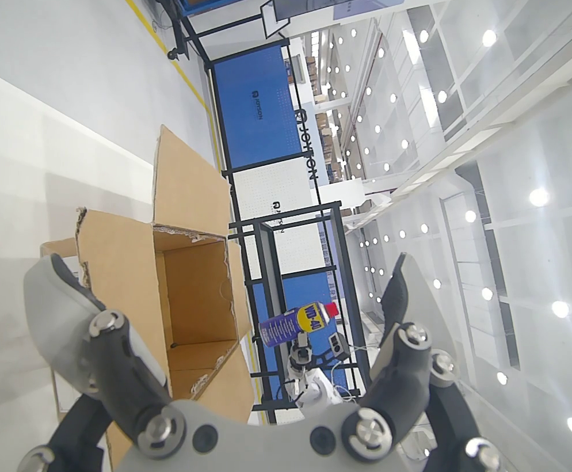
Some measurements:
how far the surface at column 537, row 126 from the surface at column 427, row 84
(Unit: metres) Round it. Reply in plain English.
The distance is about 1.7 m.
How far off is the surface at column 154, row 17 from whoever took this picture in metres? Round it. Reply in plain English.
I'd say 2.3 m.
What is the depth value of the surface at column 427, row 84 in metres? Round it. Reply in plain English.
Somewhere near 4.6 m.
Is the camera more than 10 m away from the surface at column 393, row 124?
No.
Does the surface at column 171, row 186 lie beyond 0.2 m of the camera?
Yes.
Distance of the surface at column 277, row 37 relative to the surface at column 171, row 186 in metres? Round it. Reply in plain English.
Around 3.9 m, point to point.
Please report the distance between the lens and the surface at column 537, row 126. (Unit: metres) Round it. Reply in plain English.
It's 3.7 m away.
